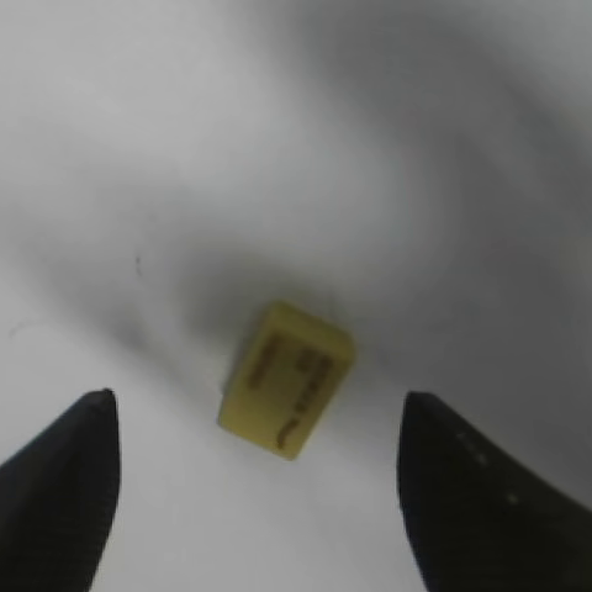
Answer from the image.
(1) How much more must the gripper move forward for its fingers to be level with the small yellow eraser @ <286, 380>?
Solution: 2.5 centimeters
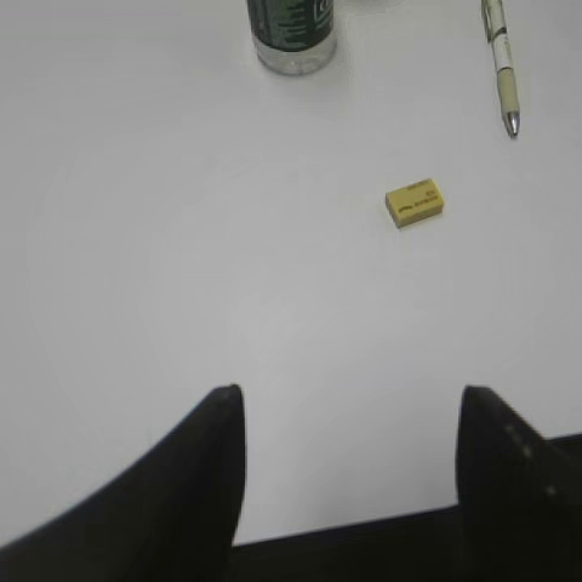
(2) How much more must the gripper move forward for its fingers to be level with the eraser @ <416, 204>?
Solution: 26.1 centimeters
